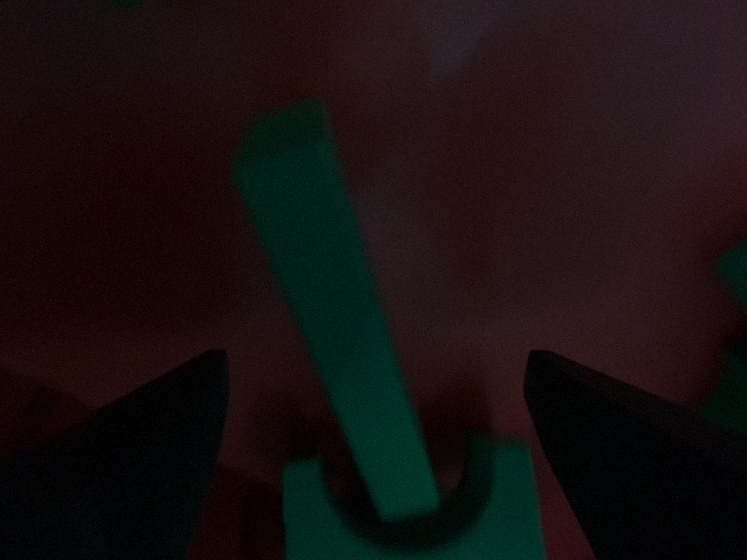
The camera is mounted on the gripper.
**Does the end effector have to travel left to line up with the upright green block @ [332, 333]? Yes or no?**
yes

